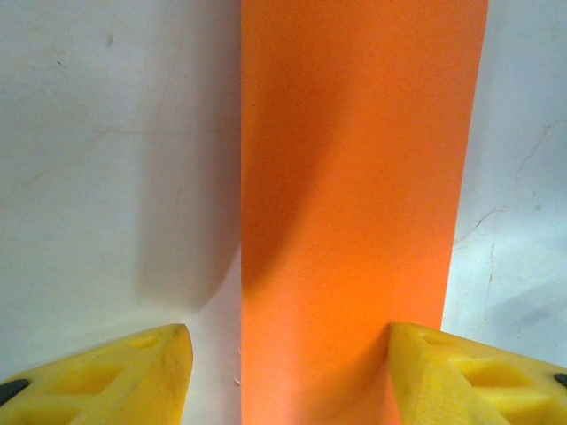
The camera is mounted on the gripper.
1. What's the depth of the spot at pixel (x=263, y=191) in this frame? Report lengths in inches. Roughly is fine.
The camera is 3 inches from the spot at pixel (x=263, y=191).
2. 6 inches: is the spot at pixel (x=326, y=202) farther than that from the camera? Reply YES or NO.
NO
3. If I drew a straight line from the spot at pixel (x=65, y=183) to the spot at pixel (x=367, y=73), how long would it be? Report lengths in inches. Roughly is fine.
Somewhere around 3 inches.
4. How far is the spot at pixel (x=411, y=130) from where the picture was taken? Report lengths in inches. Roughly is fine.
About 4 inches from the camera.
